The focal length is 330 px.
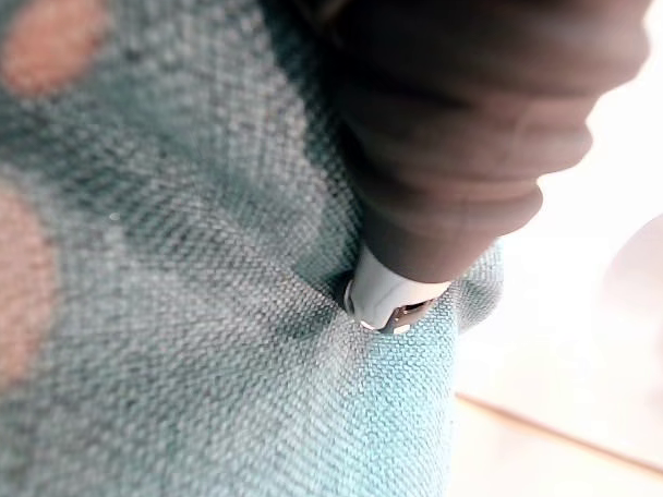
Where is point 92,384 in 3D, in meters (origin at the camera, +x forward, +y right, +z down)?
(0.055, -0.039, 0.022)

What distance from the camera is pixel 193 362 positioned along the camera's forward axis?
0.065 metres

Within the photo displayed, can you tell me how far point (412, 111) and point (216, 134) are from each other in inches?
1.56

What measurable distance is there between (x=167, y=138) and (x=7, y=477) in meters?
0.056

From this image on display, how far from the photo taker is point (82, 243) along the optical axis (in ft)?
0.182

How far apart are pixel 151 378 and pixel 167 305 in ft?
0.043

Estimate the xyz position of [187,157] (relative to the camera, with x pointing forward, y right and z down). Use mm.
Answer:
(56, -24, -15)

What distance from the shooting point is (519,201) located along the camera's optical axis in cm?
5.9

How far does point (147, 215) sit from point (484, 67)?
0.066 m

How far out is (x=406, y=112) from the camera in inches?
2.70

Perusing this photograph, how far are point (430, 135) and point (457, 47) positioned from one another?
0.053 ft

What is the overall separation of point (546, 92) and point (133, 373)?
7.8 cm

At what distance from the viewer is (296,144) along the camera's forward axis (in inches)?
2.41

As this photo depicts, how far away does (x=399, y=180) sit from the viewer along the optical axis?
0.061 meters

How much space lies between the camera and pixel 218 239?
0.064 metres

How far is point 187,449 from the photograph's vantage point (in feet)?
0.217

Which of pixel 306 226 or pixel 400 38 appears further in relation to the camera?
pixel 306 226

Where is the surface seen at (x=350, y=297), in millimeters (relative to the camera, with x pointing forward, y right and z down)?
(88, 5, 13)

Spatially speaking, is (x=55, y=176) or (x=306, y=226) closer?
(x=55, y=176)

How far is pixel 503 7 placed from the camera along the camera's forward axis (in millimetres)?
42
